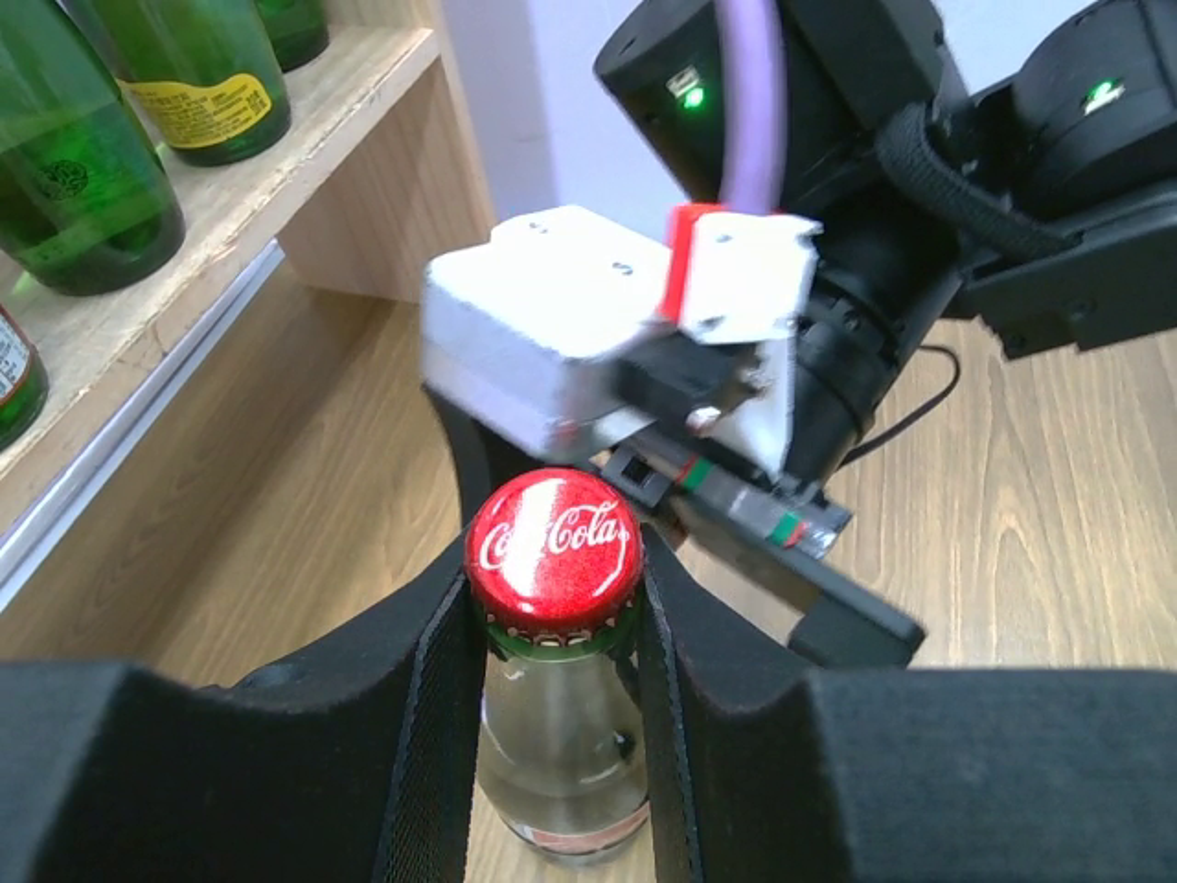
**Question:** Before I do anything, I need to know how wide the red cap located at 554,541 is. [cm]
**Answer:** 2.7 cm.

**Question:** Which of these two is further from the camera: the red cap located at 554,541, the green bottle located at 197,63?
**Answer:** The green bottle.

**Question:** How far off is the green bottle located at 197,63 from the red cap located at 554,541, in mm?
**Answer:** 294 mm.

